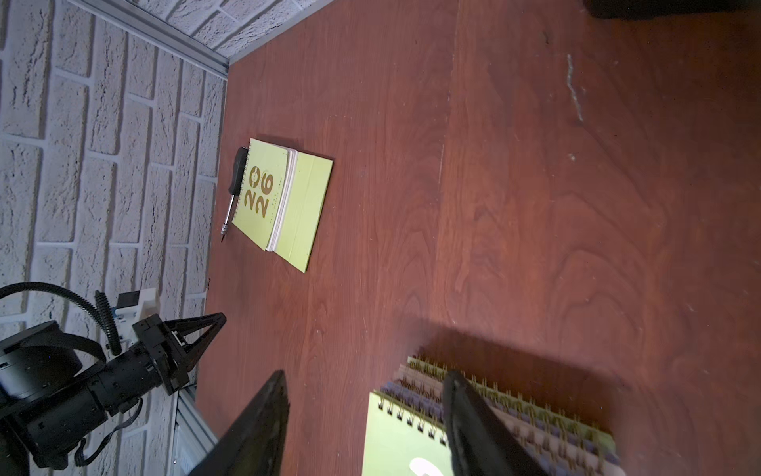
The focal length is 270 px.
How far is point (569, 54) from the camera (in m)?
0.204
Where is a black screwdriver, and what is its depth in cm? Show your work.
Location: (239, 166)
Edge pixels: (226, 232), (243, 147)
Apparent span = sqrt((243 - 226)^2 + (232 - 147)^2) = 87 px
True span ≈ 15.9 cm
Distance from the camera = focal length * true span / apparent span = 270 * 15.9 / 87 = 49.3 cm
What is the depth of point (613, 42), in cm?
18.9
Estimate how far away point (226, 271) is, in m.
0.520
